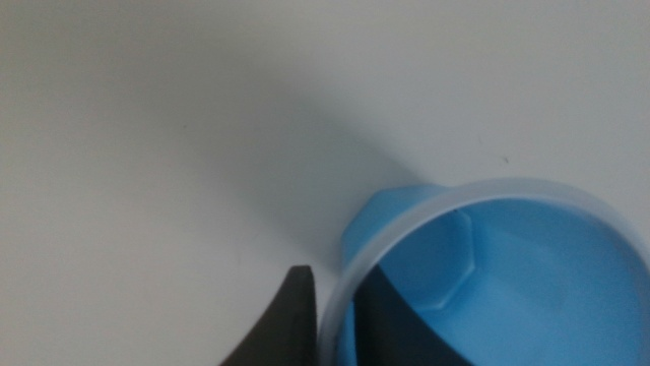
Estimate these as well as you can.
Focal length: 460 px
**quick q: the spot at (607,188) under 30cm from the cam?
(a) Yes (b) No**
a

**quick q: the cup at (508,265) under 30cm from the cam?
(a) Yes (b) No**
a

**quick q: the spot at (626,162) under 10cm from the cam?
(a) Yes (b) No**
b

